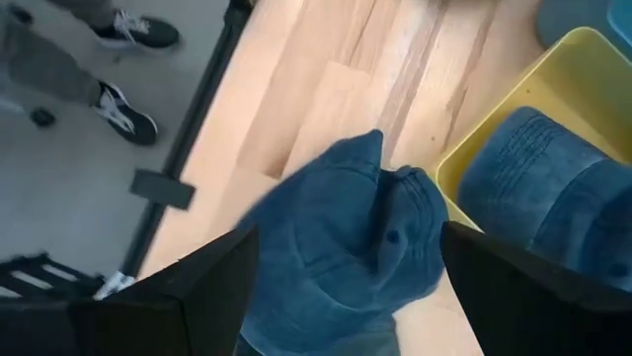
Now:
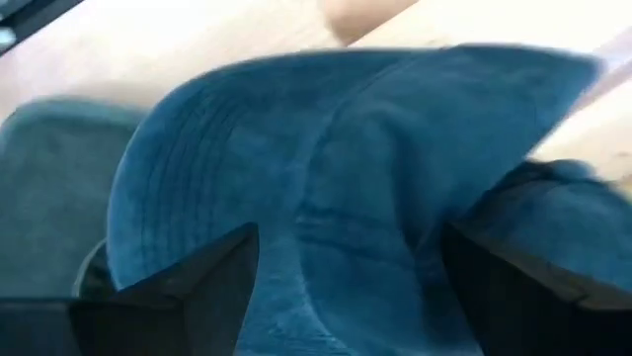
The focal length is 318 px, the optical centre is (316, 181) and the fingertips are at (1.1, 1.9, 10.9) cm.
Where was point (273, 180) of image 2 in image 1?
[289, 263]
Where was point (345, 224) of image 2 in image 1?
[322, 261]
